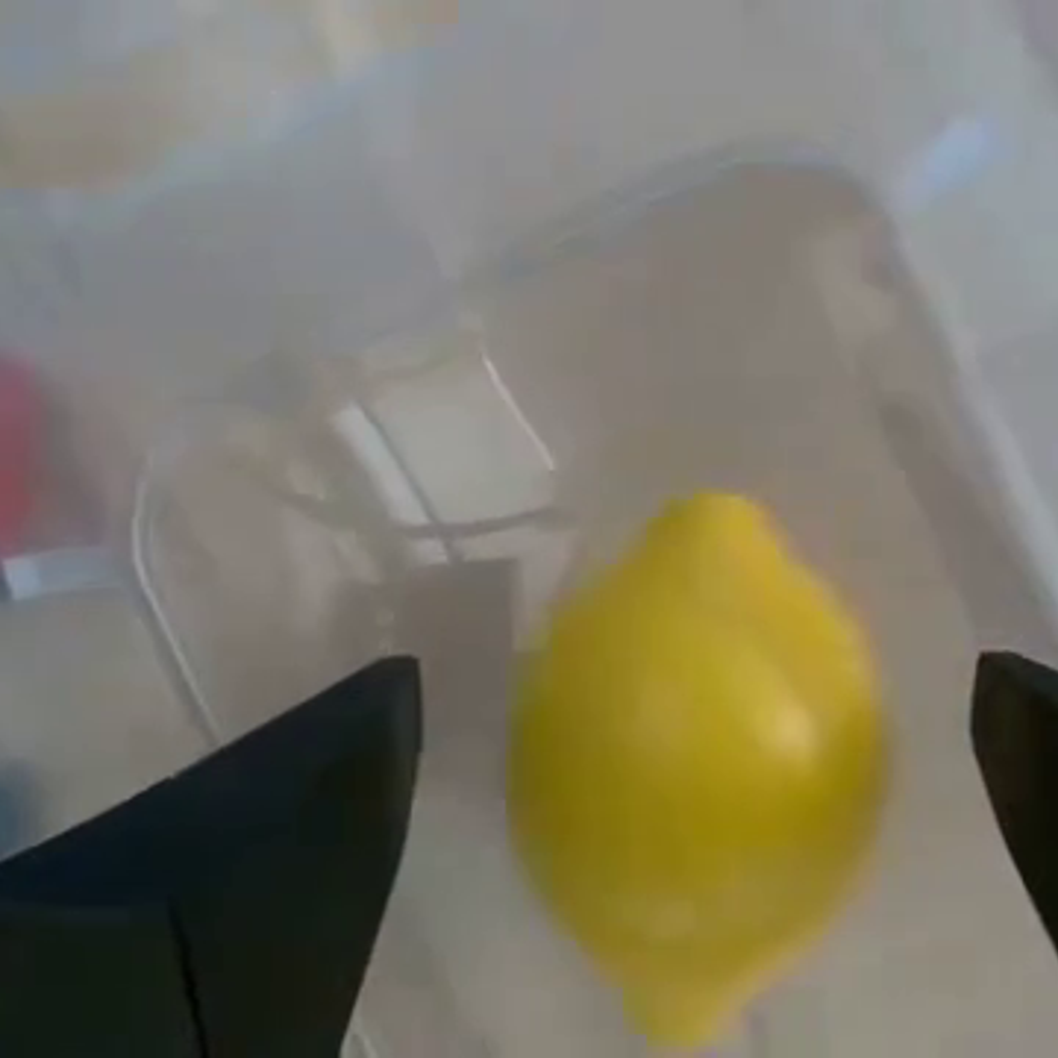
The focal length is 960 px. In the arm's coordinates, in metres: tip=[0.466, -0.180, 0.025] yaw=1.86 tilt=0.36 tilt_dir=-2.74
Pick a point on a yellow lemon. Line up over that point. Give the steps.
Yellow lemon: at (700, 733)
Where the gripper would land: (706, 696)
Offset right in the picture ≈ -0.001 m
Offset up in the picture ≈ -0.004 m
Picture right, in the arm's axes = (cos(yaw), sin(yaw)) = (cos(1.86), sin(1.86)) = (-0.285, 0.958)
Picture up, in the arm's axes = (-sin(yaw), cos(yaw)) = (-0.958, -0.285)
Move = offset right × picture right + offset up × picture up = -0.001 × (-0.285, 0.958) + (-0.004) × (-0.958, -0.285) = (0.004, 0.000) m
Goal = tip + move = (0.466, -0.180) + (0.004, 0.000) = (0.470, -0.180) m
Distance to move = √(0.004² + 0.000²) = 0.004 m
Lined up already (within 0.02 m)? 0.004 < 0.02, so yes
